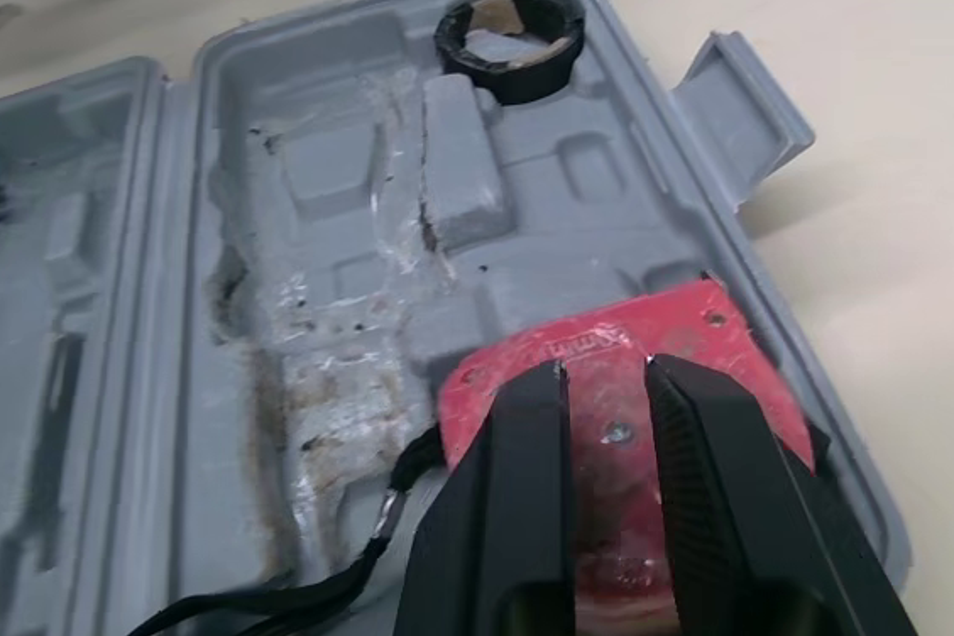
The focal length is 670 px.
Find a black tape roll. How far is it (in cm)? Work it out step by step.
Pixel: (548, 17)
Edge pixels: (437, 47), (581, 47)
Size in the image = 581 - 437 = 144 px
Physical size ≈ 4.3 cm
Depth = focal length × physical size / size in the image = 670 × 4.3 / 144 = 20.0 cm
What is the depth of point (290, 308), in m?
0.16
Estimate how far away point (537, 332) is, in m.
0.12
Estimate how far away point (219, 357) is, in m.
0.15
